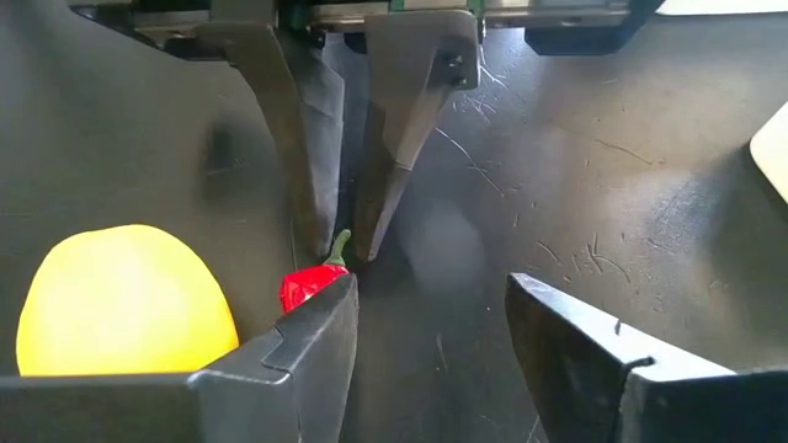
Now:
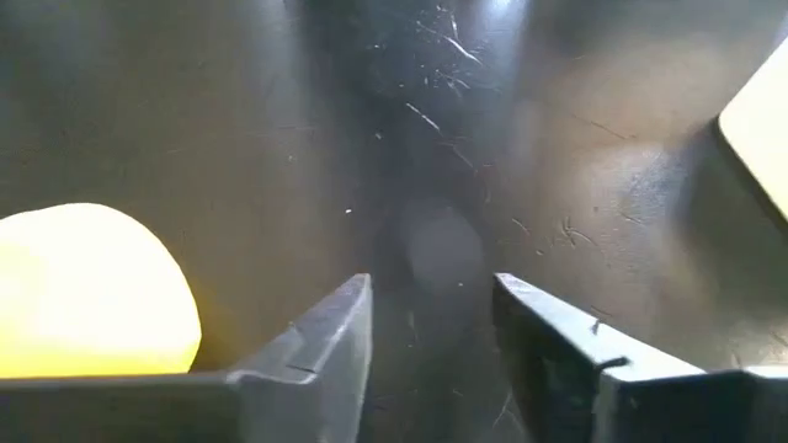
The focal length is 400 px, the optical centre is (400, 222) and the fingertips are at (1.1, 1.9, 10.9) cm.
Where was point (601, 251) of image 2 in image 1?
[628, 278]
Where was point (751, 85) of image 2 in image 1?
[784, 113]
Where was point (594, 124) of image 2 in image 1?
[621, 150]
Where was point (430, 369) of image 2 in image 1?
[457, 392]
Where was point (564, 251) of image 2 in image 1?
[591, 277]
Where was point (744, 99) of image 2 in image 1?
[776, 126]
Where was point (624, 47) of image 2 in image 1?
[651, 74]
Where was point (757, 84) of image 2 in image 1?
out of view
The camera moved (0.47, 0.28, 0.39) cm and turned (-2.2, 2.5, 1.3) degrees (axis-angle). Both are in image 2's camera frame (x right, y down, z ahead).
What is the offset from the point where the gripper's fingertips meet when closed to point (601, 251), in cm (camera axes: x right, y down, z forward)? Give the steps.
Same point in image 1: (628, 278)
Lens distortion: small
Without the rotation = (628, 278) rotated by (2.2, -2.5, -1.3) degrees = (606, 256)
Disparity in x = 606 - 601 = 5 px, too small to triangulate
Depth by eye: about 16.8 cm
Right of the camera = (x - centre x) * depth / focal length = (601 - 400) * 16.8 / 400 = 8.4 cm
Down from the camera = (y - centre y) * depth / focal length = (251 - 222) * 16.8 / 400 = 1.2 cm
Offset = (right, down, depth) - fingertips = (8.4, 1.2, 16.8) - (1.1, 1.9, 10.9) = (7.3, -0.7, 5.9) cm
Would closing now pinch that exact spot? no
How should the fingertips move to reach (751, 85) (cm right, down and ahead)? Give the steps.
Same point in image 1: (784, 113)
Lens distortion: small
Without the rotation = (784, 113) rotated by (2.2, -2.5, -1.3) degrees = (753, 93)
Disparity in y = 93 - 85 = 8 px, too small to triangulate
Depth by eye: about 19.8 cm
Right of the camera: about 17.6 cm
Down from the camera: about -6.9 cm
Offset = (right, down, depth) - fingertips = (17.6, -6.9, 19.8) - (1.1, 1.9, 10.9) = (16.5, -8.8, 8.9) cm
Would closing now pinch that exact spot? no
